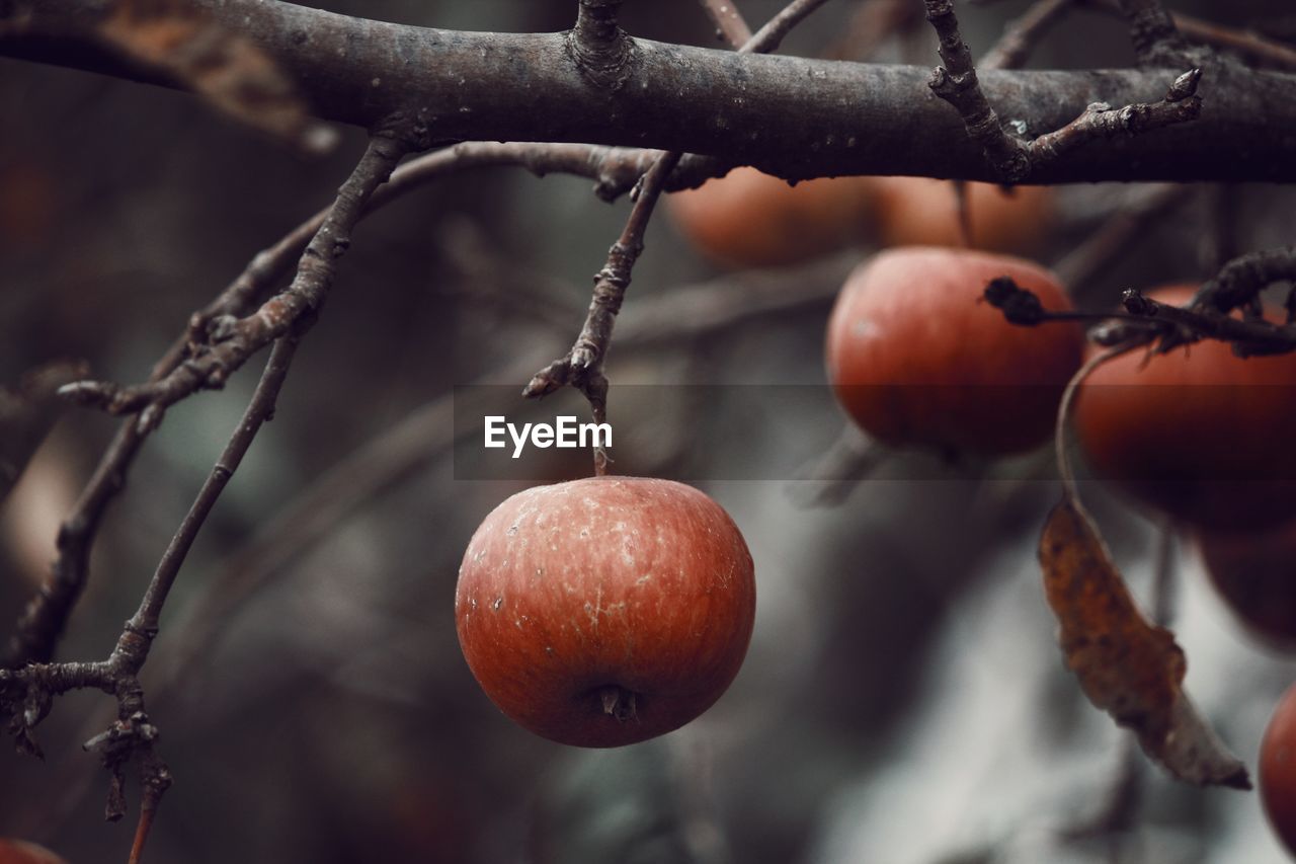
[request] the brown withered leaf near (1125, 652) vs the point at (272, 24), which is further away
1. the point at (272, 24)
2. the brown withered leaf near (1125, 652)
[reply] 2.
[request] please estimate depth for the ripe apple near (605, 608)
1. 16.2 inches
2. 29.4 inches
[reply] 1.
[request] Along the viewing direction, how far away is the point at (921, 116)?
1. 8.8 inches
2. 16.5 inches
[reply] 2.
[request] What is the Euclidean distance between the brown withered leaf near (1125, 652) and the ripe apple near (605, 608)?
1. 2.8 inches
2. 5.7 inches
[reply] 2.
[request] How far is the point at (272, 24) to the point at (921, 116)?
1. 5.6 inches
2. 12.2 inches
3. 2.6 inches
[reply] 1.
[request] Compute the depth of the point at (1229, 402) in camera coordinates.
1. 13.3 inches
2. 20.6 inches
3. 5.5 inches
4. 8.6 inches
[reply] 2.
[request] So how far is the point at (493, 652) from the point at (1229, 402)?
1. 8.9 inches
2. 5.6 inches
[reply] 1.
